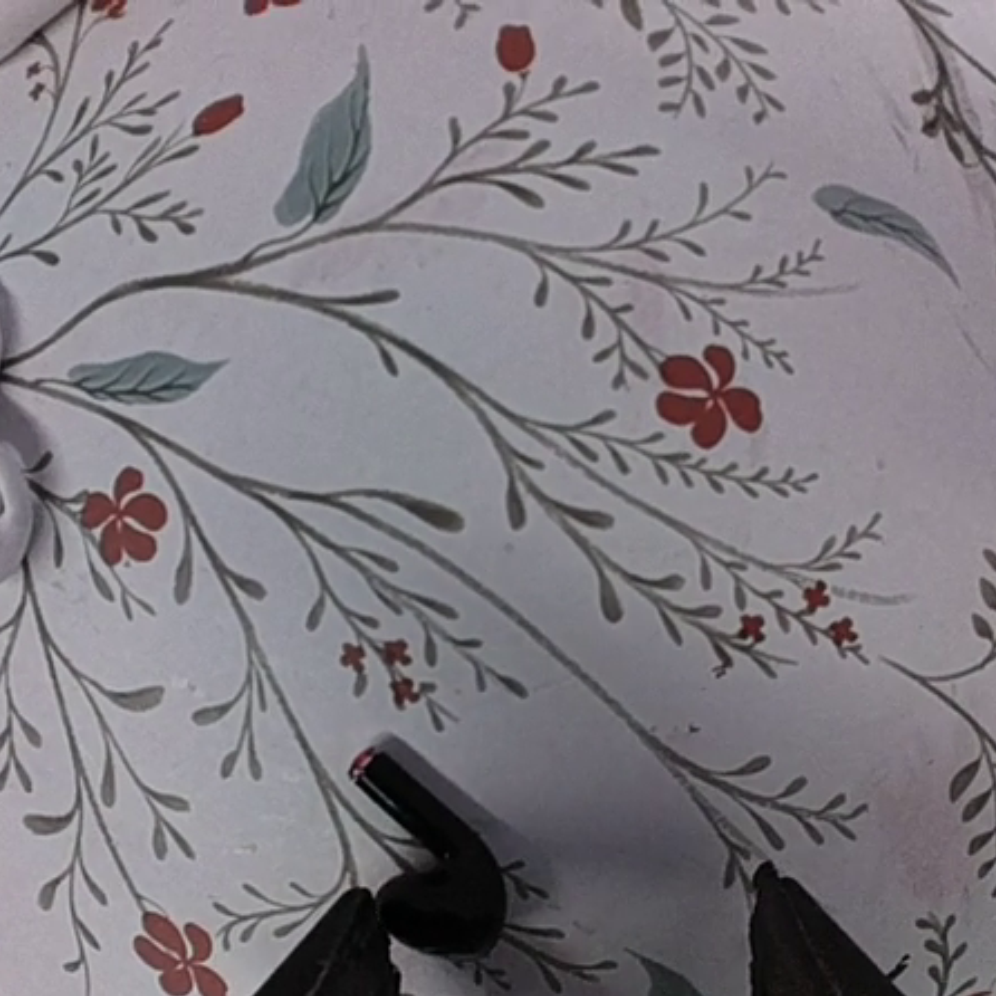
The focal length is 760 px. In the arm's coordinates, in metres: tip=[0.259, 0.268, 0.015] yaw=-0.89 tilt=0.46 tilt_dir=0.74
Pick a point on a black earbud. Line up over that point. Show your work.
Black earbud: pixel (445, 910)
Where the gripper would land: (570, 897)
Error right in the image ≈ -0.018 m
Error up in the image ≈ -0.001 m
Image right, in the arm's axes = (cos(yaw), sin(yaw)) = (cos(-0.89), sin(-0.89)) = (0.629, -0.777)
Image up, in the arm's axes = (-sin(yaw), cos(yaw)) = (0.777, 0.629)
Move = error right × image right + error up × image up = -0.018 × (0.629, -0.777) + (-0.001) × (0.777, 0.629) = (-0.012, 0.013) m
New position = tip + move = (0.259, 0.268) + (-0.012, 0.013) = (0.247, 0.281) m
Length of the move = √((-0.012)² + 0.013²) = 0.018 m
Lined up before the move (within 0.02 m)? 0.018 < 0.02, so yes
